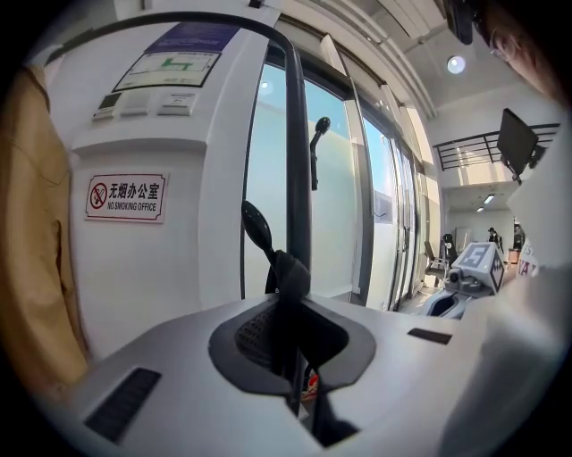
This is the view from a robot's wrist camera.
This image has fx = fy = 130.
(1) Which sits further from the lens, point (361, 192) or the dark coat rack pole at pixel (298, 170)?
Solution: Point (361, 192) is the farther one.
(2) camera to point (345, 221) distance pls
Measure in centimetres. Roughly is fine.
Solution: The camera is 96 cm from point (345, 221).
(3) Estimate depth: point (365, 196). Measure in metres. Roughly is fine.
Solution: It's about 0.97 m away.
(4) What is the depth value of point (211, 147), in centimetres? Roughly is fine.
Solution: Its depth is about 26 cm.
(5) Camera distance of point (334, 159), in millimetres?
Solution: About 927 mm from the camera.
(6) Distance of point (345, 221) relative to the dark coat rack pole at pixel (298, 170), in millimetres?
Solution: The distance is about 938 mm.
